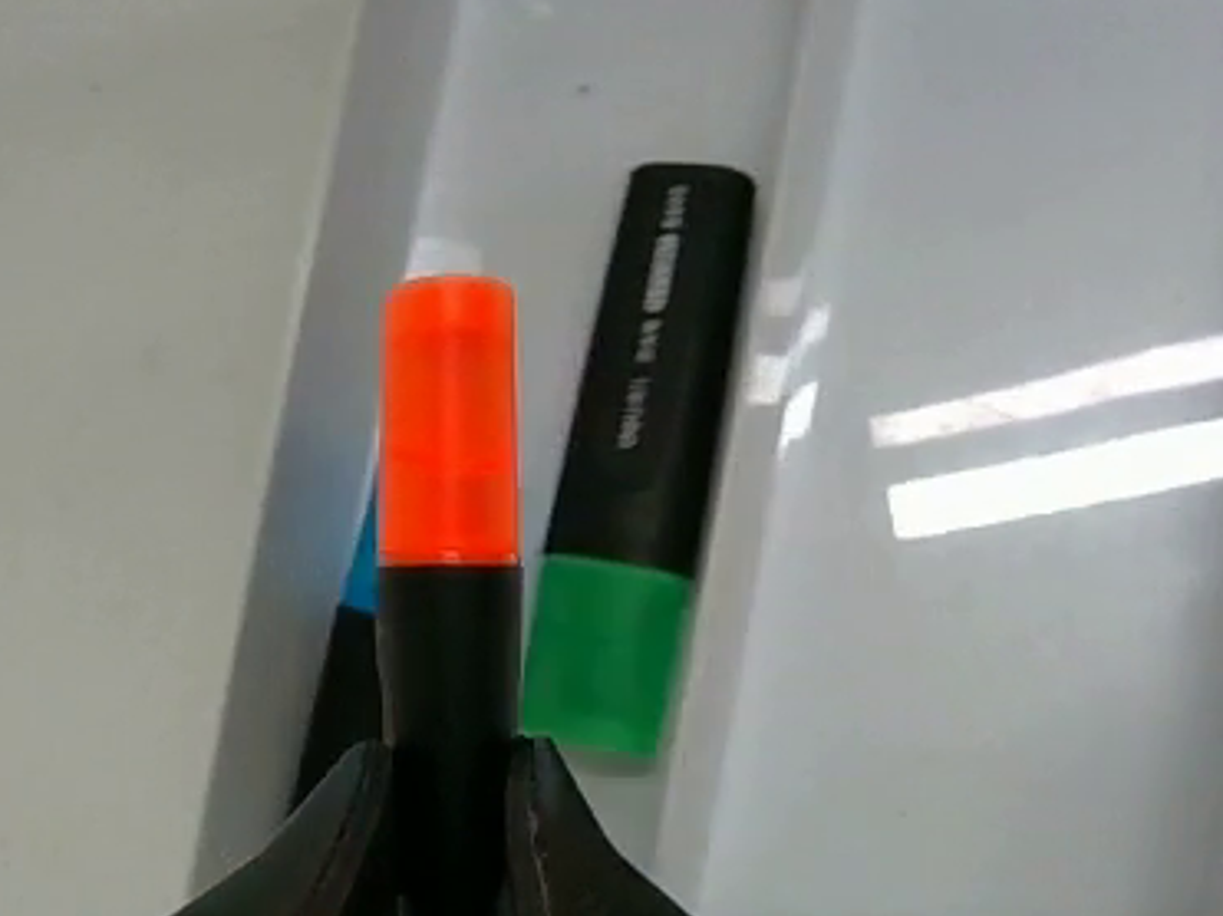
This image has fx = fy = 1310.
Please check if the orange-capped highlighter near (449, 426)'s width goes beyond 2.9 centimetres. (yes/no)

No.

Longest visible extent of the orange-capped highlighter near (449, 426)?

I'd guess 3.2 centimetres.

How far off is the white tray near (1036, 57) from the green cap near (611, 624)?

It's about 12.2 centimetres.

